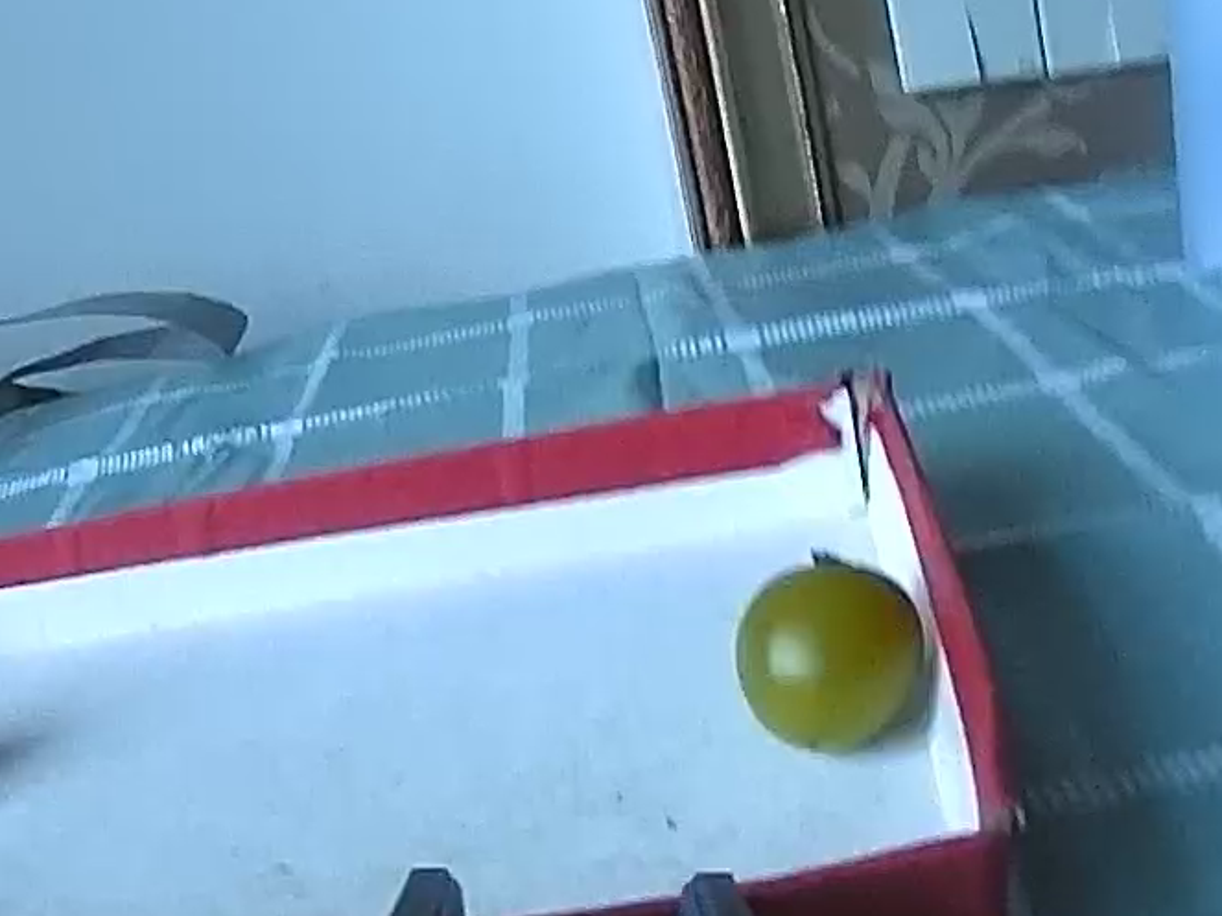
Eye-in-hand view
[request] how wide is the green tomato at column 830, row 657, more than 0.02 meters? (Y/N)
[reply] Y
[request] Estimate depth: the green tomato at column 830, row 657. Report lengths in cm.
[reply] roughly 24.5 centimeters
